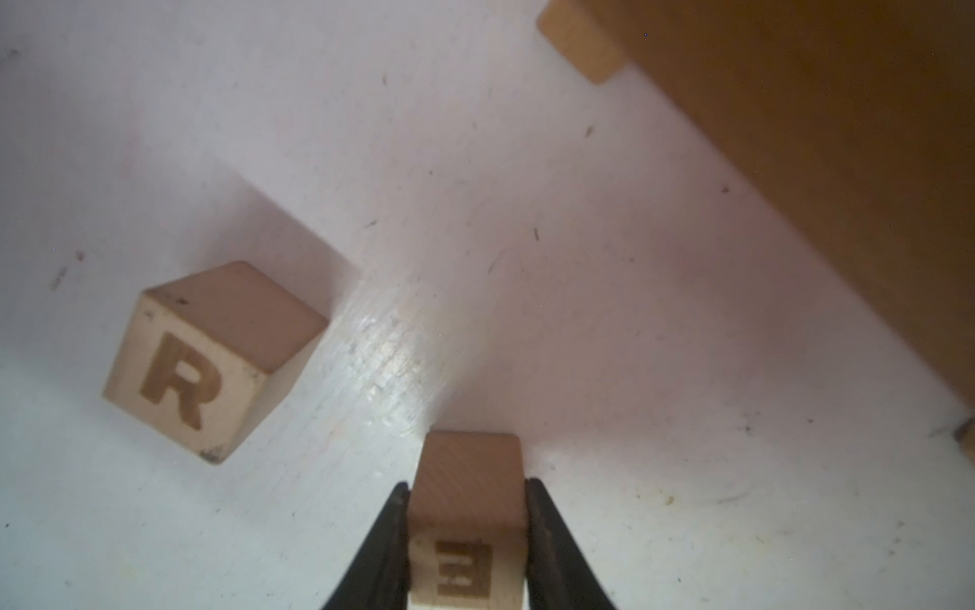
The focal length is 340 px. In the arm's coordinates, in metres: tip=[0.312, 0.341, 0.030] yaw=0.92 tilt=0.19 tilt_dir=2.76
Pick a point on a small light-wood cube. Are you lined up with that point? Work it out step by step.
Small light-wood cube: pixel (221, 335)
Going straight down, the gripper lands at: (475, 499)
Error right in the picture ~ -0.054 m
Error up in the picture ~ 0.048 m
Picture right, in the arm's axes = (cos(yaw), sin(yaw)) = (cos(0.92), sin(0.92)) = (0.606, 0.796)
Picture up, in the arm's axes = (-sin(yaw), cos(yaw)) = (-0.796, 0.606)
Move = error right * picture right + error up * picture up = -0.054 * (0.606, 0.796) + 0.048 * (-0.796, 0.606) = (-0.071, -0.014) m
New position = tip + move = (0.312, 0.341) + (-0.071, -0.014) = (0.241, 0.327) m
Distance to move = sqrt((-0.071)**2 + (-0.014)**2) = 0.072 m
Lined up (within 0.02 m)? 0.072 >= 0.02, so no
